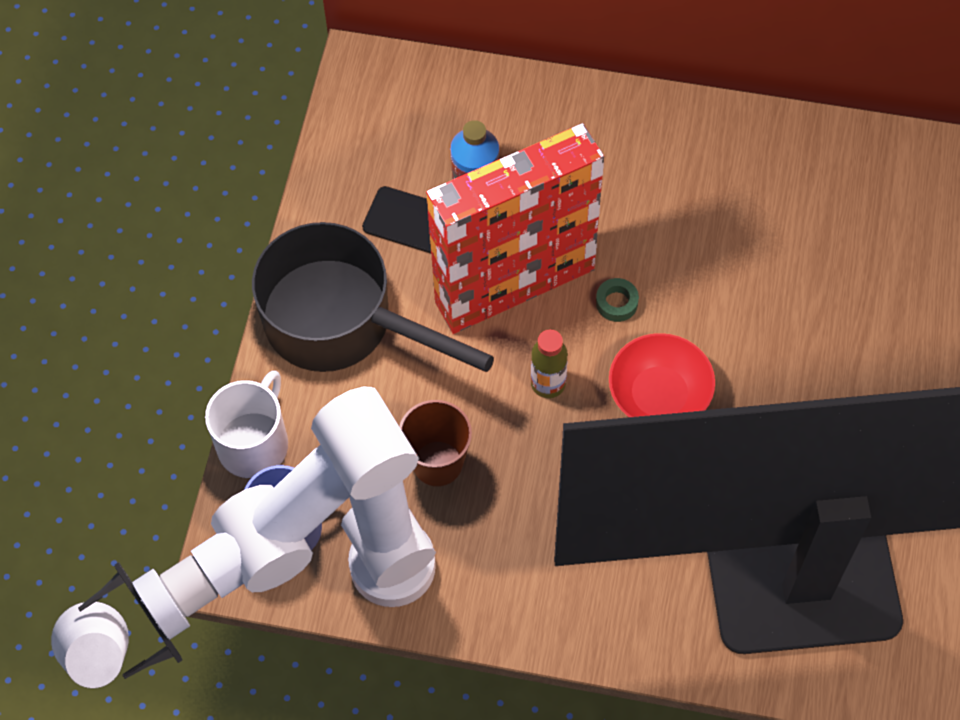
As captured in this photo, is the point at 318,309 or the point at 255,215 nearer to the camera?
the point at 318,309

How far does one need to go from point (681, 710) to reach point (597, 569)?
2.981 ft

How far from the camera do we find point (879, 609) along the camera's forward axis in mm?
2171

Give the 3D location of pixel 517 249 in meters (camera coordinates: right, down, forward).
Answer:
(0.046, -0.137, 2.239)

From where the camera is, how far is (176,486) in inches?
126.93

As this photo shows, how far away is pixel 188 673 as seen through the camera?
3.07 metres

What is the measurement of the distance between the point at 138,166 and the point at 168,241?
18.3 centimetres

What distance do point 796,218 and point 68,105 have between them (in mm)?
1728

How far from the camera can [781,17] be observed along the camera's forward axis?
2.38 m

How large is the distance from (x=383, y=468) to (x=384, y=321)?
0.46 metres

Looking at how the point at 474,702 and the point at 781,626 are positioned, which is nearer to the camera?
the point at 781,626

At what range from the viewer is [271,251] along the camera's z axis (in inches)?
91.28

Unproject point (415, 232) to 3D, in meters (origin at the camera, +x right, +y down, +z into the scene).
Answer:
(-0.086, -0.170, 2.413)

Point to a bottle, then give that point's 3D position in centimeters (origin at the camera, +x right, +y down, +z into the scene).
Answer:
(549, 365), at (8.6, 0.7, 223.2)

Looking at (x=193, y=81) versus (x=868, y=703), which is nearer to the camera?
(x=868, y=703)

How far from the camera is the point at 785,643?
7.067 feet

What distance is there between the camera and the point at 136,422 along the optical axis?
10.763ft

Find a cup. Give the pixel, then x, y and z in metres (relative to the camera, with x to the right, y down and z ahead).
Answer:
(90, 644), at (-0.401, 0.293, 1.868)

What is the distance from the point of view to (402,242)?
2408mm
